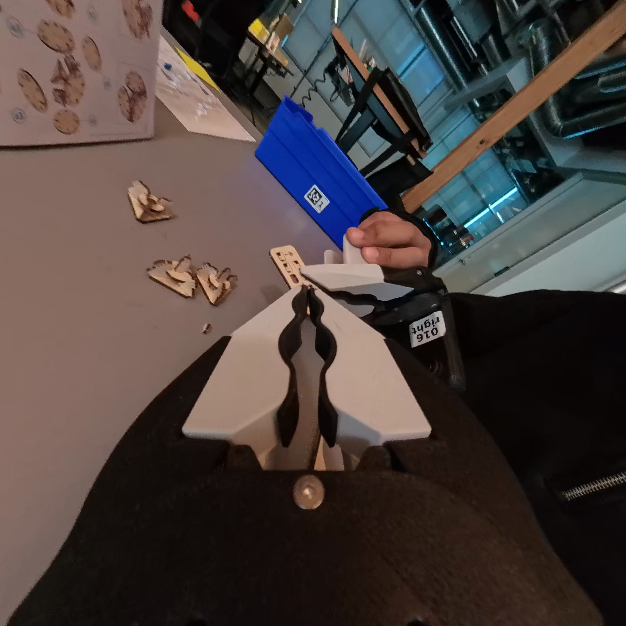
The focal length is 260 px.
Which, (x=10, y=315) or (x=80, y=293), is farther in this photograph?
(x=80, y=293)

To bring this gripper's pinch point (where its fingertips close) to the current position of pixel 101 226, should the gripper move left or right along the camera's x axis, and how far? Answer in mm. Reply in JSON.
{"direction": "left", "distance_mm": 137}

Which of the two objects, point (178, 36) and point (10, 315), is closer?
point (10, 315)

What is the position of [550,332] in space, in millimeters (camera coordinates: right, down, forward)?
(280, 23, 309)

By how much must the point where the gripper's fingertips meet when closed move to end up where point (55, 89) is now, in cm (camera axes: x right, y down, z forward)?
(-16.0, -12.5, 1.1)

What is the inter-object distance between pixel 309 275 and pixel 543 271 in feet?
10.586

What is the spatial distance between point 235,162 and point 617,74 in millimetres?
3326

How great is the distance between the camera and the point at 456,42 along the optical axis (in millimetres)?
4121

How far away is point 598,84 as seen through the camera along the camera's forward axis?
2.160m

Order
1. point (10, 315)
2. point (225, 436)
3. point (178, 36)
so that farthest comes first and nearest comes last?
point (178, 36)
point (10, 315)
point (225, 436)

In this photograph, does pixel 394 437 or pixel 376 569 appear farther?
pixel 394 437

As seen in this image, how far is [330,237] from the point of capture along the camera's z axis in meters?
0.515

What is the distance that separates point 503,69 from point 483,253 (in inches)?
88.05

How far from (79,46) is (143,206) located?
98 mm

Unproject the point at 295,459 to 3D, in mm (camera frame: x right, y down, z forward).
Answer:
(-12, 98, 176)

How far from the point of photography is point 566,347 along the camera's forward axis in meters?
0.288

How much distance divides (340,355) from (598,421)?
0.972ft

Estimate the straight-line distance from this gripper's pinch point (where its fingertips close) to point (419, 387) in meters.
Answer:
0.090

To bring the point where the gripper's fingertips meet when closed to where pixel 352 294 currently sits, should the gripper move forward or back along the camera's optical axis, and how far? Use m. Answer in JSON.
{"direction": "forward", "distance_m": 0.078}

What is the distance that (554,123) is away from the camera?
9.518 ft

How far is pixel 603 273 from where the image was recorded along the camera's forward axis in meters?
2.359

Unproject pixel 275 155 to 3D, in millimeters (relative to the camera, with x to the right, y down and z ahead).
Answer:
(-66, -276, 460)

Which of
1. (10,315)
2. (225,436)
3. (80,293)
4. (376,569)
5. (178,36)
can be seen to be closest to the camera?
(376,569)

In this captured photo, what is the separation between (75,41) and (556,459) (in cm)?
47.9

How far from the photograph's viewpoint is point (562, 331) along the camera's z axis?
0.991 feet

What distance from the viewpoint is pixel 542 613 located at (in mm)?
38

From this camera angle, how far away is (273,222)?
365 mm
